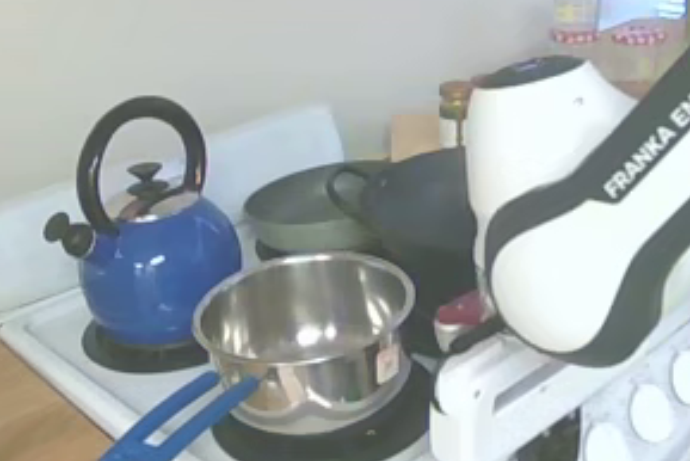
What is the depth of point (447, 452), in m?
0.607
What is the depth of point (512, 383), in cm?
61.7
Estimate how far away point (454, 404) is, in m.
0.592
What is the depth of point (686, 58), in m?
0.402
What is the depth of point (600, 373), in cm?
67.1
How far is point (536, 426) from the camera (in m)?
0.640
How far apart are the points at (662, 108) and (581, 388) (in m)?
0.308
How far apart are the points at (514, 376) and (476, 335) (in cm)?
4.3
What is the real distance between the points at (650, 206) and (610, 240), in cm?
2.6
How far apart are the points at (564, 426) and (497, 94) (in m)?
0.263
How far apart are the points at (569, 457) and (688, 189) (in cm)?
33.6
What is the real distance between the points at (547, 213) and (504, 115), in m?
0.113
